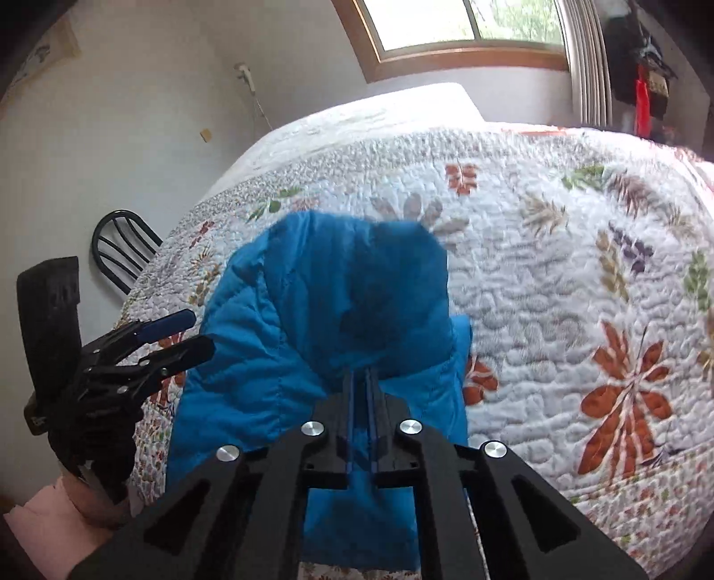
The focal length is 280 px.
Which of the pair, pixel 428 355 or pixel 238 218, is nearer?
pixel 428 355

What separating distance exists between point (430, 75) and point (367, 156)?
1.51 meters

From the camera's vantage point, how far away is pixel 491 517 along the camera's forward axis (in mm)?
48

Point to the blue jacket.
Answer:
[267, 348]

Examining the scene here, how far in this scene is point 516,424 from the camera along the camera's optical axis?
0.17 meters

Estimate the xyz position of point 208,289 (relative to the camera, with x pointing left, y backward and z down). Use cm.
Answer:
(25.7, -42.5, -2.6)

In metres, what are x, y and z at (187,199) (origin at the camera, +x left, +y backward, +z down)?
(1.032, -1.348, -0.641)

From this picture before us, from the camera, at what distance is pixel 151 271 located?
0.65 meters

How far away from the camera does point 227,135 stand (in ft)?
5.07

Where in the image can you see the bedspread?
(557, 277)

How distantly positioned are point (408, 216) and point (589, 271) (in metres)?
0.24

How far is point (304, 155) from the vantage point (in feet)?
2.23

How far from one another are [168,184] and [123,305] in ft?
3.27

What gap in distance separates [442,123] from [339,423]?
69.6 centimetres

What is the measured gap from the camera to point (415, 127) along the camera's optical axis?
0.56m

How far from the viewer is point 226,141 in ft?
5.12

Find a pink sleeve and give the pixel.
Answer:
[48,509]

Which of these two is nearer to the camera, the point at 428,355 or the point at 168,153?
the point at 428,355

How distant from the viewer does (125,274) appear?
974 millimetres

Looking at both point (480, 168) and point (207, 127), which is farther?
point (207, 127)
